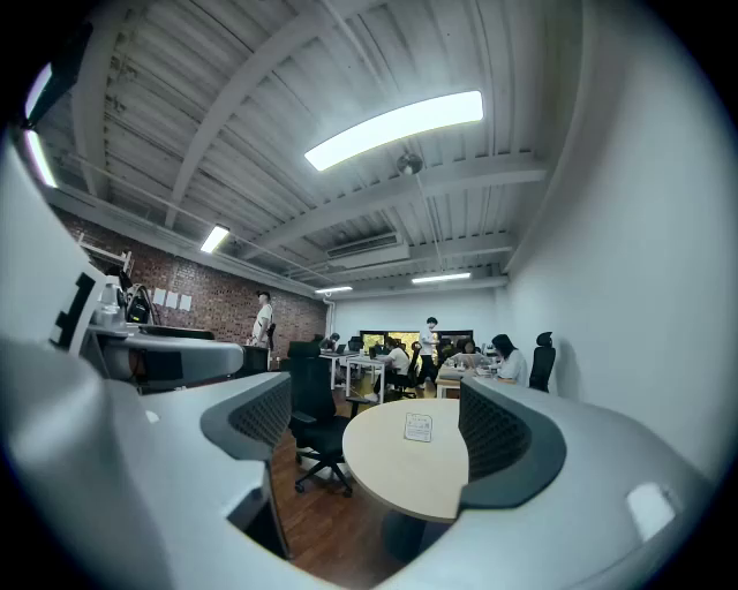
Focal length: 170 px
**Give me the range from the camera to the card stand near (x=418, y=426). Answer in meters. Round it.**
0.6 m

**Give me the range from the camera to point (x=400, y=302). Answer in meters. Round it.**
5.1 m

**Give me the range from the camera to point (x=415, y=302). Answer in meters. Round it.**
4.9 m

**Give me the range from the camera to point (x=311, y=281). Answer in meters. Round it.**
5.5 m

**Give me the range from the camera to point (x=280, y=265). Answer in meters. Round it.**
4.2 m

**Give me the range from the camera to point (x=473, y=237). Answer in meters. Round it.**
2.7 m

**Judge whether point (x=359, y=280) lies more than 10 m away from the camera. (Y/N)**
N

